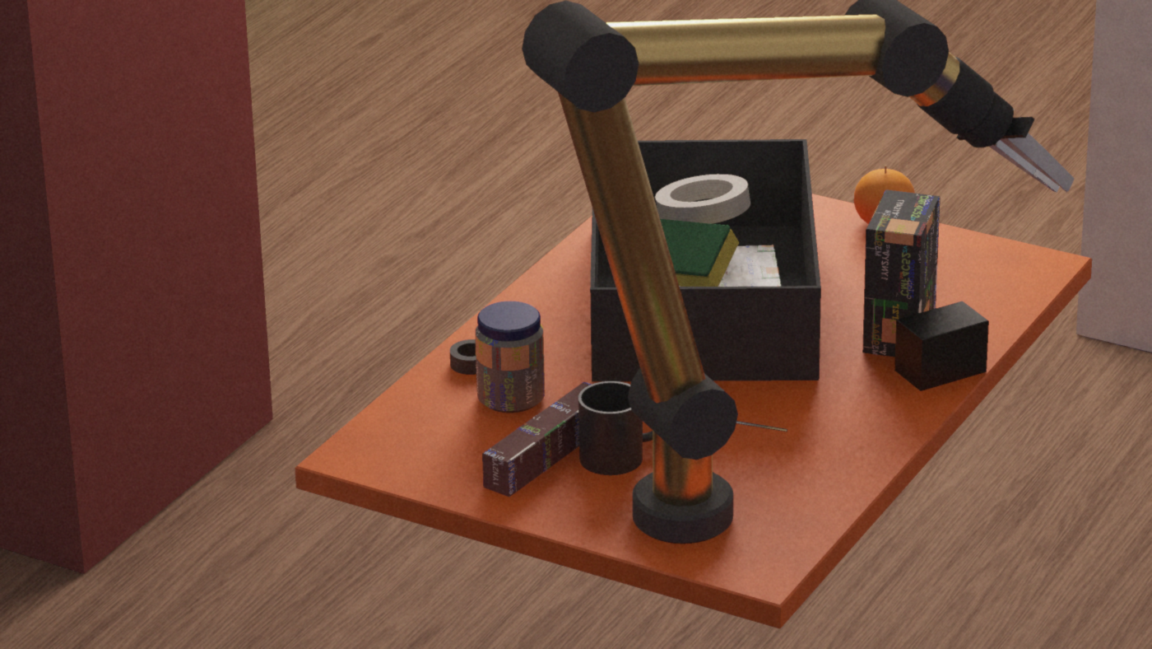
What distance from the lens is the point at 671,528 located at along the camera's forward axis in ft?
12.134

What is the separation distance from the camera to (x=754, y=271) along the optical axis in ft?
13.676

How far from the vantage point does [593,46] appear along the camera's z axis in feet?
11.084

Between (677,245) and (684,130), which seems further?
(684,130)

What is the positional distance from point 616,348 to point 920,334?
1.128 ft

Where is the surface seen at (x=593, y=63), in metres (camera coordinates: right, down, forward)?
(0.017, -0.251, 3.387)

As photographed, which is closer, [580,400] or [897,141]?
[580,400]

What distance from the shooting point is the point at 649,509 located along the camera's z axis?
370.7 cm

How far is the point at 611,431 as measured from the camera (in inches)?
149.85

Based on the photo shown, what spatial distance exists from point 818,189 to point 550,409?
102.16 inches

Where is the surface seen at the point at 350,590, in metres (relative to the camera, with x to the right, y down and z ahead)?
(-0.338, 0.398, 5.267)

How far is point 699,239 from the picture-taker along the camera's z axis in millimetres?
4105

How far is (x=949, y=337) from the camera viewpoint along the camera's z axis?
13.009 ft

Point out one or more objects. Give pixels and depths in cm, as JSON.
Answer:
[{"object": "mug", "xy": [609, 430], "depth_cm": 380.5}, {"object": "box", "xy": [941, 345], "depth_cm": 396.5}]

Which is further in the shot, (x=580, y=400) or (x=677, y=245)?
(x=677, y=245)

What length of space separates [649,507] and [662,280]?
0.919 feet

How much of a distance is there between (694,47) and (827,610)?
1872 millimetres

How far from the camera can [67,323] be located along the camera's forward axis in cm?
511.7
